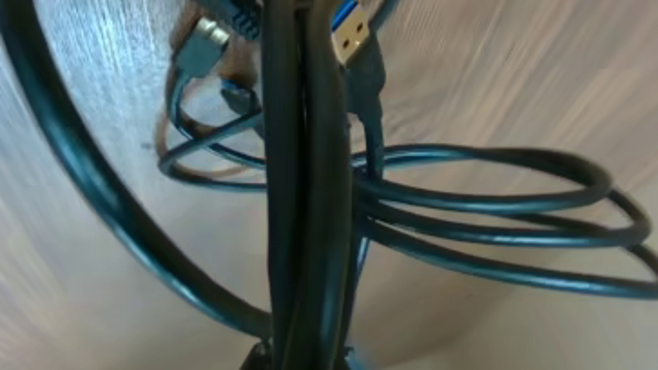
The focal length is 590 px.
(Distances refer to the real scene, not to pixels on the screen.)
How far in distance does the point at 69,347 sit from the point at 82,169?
445mm

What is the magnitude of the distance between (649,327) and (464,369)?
1.451 feet

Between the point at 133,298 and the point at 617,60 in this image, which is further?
the point at 133,298

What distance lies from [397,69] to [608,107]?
190 mm

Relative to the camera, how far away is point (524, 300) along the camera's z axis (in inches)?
31.61

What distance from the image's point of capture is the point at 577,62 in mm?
332

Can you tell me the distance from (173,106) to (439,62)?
0.13 meters

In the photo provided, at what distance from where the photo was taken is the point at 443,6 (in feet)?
0.83

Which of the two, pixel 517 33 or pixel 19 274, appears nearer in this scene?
pixel 517 33

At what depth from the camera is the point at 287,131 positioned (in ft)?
0.28

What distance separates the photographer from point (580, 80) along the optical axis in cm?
35.1

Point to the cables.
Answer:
(298, 164)

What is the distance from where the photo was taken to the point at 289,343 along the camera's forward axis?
75 mm

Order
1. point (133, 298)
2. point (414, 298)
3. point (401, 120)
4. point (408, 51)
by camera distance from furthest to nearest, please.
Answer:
point (414, 298), point (133, 298), point (401, 120), point (408, 51)

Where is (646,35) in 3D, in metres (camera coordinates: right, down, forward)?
(0.175, -0.083, 0.329)

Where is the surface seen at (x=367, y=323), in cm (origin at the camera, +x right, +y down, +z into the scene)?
(4.4, 16.6, 71.3)

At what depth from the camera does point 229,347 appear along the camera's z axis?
614mm

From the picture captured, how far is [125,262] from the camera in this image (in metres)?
0.37
